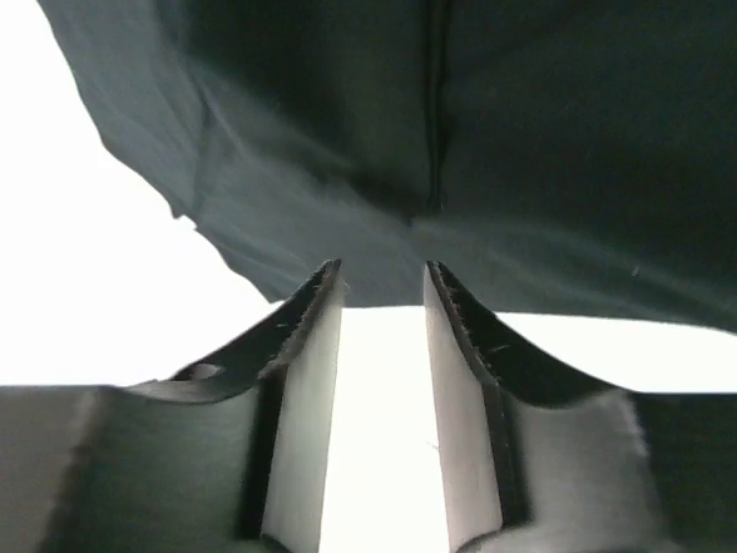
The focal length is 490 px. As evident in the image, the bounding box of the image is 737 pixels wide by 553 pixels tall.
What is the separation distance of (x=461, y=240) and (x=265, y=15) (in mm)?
107

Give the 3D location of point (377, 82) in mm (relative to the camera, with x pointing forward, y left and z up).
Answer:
(161, -4, 64)

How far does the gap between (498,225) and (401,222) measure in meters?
0.056

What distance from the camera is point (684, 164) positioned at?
110 mm

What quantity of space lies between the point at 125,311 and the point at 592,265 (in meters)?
0.665

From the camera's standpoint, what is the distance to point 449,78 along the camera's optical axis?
0.141 meters

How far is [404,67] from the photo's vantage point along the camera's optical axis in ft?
0.491

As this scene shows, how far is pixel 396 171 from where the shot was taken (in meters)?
0.187

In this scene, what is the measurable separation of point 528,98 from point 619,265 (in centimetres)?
5.4

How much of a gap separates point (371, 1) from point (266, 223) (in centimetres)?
19.7

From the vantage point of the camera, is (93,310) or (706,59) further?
(93,310)

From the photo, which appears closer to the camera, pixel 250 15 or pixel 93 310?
pixel 250 15

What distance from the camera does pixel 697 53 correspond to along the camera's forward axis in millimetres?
95

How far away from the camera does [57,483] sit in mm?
37

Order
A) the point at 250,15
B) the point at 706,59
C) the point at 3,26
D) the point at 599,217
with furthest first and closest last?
the point at 3,26 → the point at 250,15 → the point at 599,217 → the point at 706,59

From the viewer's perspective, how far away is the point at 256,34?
0.605 feet

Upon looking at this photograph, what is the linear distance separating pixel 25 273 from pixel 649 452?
0.747 meters

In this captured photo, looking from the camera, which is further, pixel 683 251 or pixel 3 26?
pixel 3 26

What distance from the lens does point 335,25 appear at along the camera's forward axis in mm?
157

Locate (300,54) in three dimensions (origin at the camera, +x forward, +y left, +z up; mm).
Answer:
(176, 24, 79)

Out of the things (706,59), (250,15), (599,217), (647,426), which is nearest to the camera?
(647,426)

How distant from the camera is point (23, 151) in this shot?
546 mm

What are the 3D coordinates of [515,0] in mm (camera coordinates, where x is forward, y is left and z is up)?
(111, -34, 64)
